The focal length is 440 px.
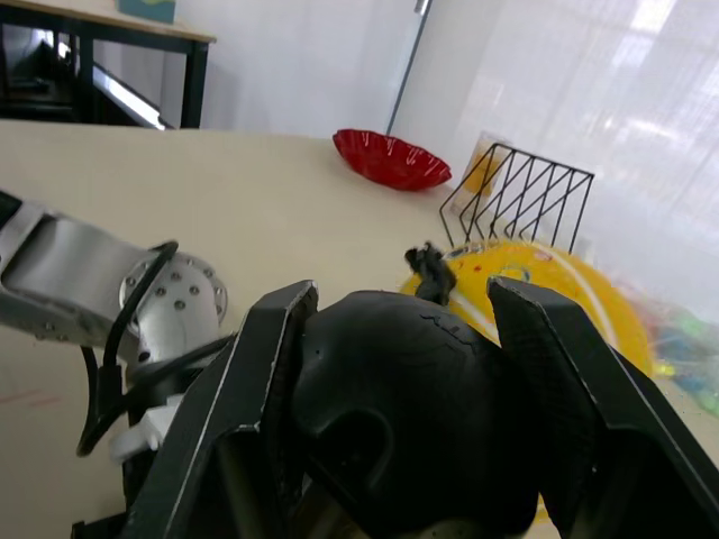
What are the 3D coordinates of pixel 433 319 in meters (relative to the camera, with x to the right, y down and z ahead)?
(0.013, 0.009, 0.080)

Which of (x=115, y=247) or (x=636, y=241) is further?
(x=636, y=241)

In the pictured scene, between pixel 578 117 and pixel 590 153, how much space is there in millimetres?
78

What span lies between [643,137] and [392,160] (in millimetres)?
489

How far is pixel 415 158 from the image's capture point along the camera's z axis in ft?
3.28

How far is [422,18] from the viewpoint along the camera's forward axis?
1110 millimetres

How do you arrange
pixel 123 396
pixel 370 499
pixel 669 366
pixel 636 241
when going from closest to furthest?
1. pixel 370 499
2. pixel 123 396
3. pixel 669 366
4. pixel 636 241

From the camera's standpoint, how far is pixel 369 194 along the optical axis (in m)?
0.77

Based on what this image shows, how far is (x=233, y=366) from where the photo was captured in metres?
0.07

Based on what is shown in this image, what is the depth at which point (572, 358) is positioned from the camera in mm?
65

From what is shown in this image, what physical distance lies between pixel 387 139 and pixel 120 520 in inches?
36.20

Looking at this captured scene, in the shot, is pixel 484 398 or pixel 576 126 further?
pixel 576 126

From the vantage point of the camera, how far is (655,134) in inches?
30.97

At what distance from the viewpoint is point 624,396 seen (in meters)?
0.06

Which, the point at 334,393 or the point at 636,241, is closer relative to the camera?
the point at 334,393

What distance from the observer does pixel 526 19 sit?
92.5 centimetres

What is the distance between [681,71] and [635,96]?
0.07 m

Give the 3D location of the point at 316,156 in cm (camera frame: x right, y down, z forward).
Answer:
(-9.0, -22.3, 88.3)

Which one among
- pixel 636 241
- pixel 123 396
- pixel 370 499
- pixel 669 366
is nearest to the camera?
pixel 370 499

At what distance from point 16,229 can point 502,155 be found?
713 millimetres

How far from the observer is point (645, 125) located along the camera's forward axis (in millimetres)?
796

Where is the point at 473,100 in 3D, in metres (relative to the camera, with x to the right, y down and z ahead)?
(0.267, -0.397, 1.038)
